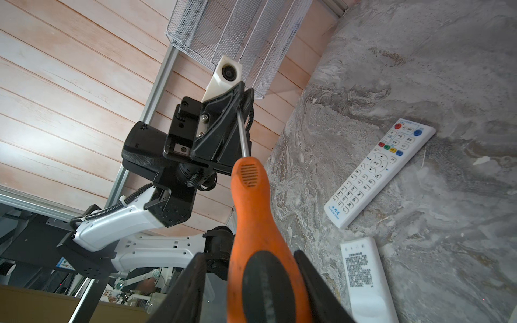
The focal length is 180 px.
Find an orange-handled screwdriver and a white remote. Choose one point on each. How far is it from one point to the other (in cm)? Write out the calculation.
Orange-handled screwdriver: pixel (268, 296), depth ≈ 5.5 cm
White remote: pixel (408, 135), depth ≈ 25.5 cm
Gap across the image ≈ 23.4 cm
Depth gap = 25.5 − 5.5 = 20.0 cm
Straight-line distance = √(gap across the image² + depth gap²) = √(23.4² + 20.0²) = 30.8 cm
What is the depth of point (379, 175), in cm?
26.4
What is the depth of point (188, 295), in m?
0.066
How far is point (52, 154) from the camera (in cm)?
58.0
